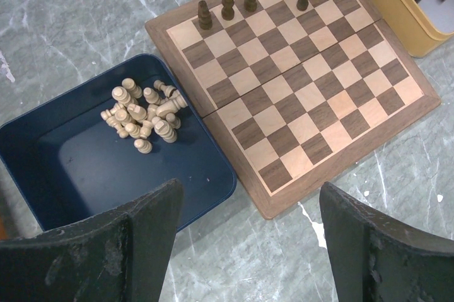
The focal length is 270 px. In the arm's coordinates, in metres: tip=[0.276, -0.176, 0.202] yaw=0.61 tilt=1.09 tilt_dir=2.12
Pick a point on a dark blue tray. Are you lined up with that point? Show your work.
Dark blue tray: at (81, 171)
Spot straight below the gripper: (238, 197)
Gap right in the picture ≈ -0.189 m
Gap up in the picture ≈ 0.027 m
Picture right, in the arm's axes = (cos(yaw), sin(yaw)) = (cos(0.61), sin(0.61)) = (0.820, 0.573)
Picture up, in the arm's axes = (-sin(yaw), cos(yaw)) = (-0.573, 0.820)
Move = gap right · picture right + gap up · picture up = -0.189 · (0.820, 0.573) + 0.027 · (-0.573, 0.820) = (-0.170, -0.086) m
New position = tip + move = (0.276, -0.176) + (-0.170, -0.086) = (0.106, -0.262) m
Distance to move = √((-0.170)² + (-0.086)²) = 0.191 m
Lined up (within 0.02 m)? 0.191 ≥ 0.02, so no
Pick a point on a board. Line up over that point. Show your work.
Board: at (306, 82)
Spot straight below the gripper: (238, 197)
Gap right in the picture ≈ 0.081 m
Gap up in the picture ≈ 0.146 m
Picture right, in the arm's axes = (cos(yaw), sin(yaw)) = (cos(0.61), sin(0.61)) = (0.820, 0.573)
Picture up, in the arm's axes = (-sin(yaw), cos(yaw)) = (-0.573, 0.820)
Move = gap right · picture right + gap up · picture up = 0.081 · (0.820, 0.573) + 0.146 · (-0.573, 0.820) = (-0.017, 0.166) m
New position = tip + move = (0.276, -0.176) + (-0.017, 0.166) = (0.259, -0.010) m
Distance to move = √((-0.017)² + 0.166²) = 0.167 m
Lined up before moving (within 0.02 m)? 0.167 ≥ 0.02, so no
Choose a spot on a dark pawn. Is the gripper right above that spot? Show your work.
Dark pawn: at (203, 14)
Spot straight below the gripper: (238, 197)
Gap right in the picture ≈ -0.049 m
Gap up in the picture ≈ 0.211 m
Picture right, in the arm's axes = (cos(yaw), sin(yaw)) = (cos(0.61), sin(0.61)) = (0.820, 0.573)
Picture up, in the arm's axes = (-sin(yaw), cos(yaw)) = (-0.573, 0.820)
Move = gap right · picture right + gap up · picture up = -0.049 · (0.820, 0.573) + 0.211 · (-0.573, 0.820) = (-0.161, 0.145) m
New position = tip + move = (0.276, -0.176) + (-0.161, 0.145) = (0.115, -0.031) m
Distance to move = √((-0.161)² + 0.145²) = 0.217 m
Lined up (within 0.02 m)? 0.217 ≥ 0.02, so no
